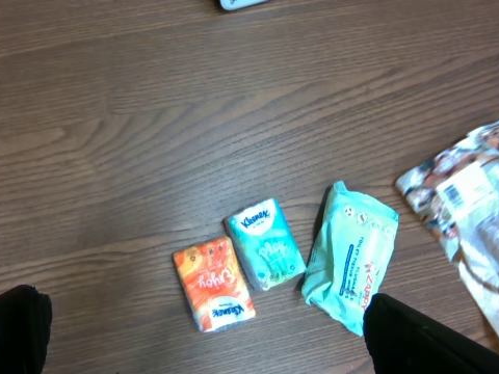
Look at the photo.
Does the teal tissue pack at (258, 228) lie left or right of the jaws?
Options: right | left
right
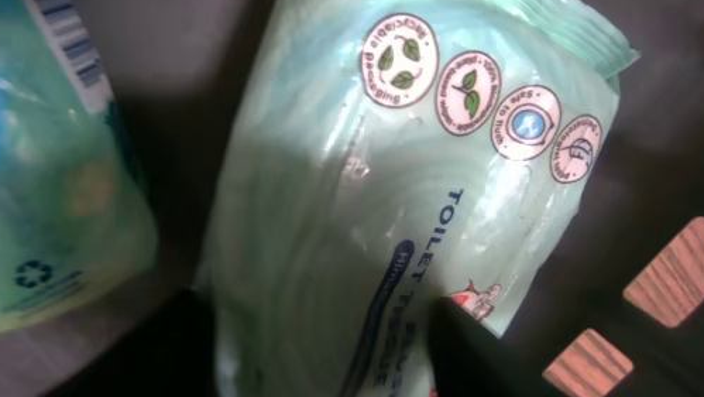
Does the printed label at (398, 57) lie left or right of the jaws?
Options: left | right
right
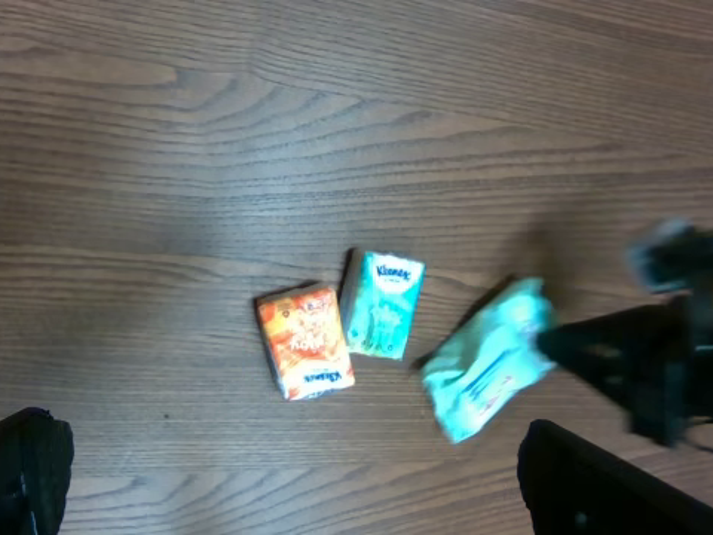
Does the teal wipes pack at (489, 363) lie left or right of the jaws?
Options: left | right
right
